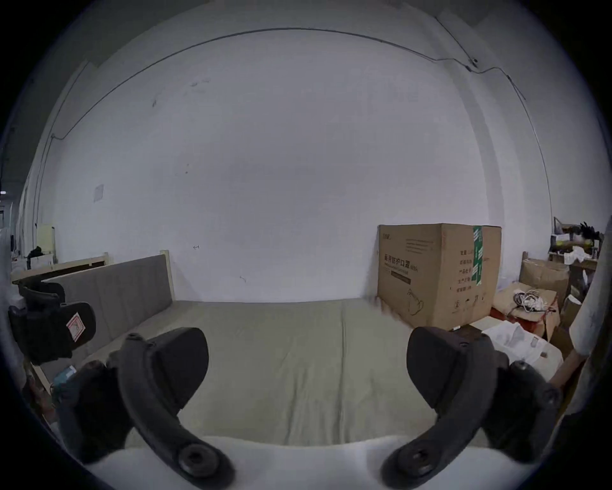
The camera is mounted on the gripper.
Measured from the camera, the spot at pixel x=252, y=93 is 1032 mm away.
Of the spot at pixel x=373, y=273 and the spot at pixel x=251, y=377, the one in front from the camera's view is the spot at pixel x=251, y=377.
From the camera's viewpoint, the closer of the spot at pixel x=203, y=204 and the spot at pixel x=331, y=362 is the spot at pixel x=331, y=362.
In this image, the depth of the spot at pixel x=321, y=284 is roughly 1175 mm.
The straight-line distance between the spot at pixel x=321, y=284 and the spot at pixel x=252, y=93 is 1523 mm.
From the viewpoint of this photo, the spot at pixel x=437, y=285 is 598 mm away.
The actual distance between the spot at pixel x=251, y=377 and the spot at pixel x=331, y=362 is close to 278 mm.
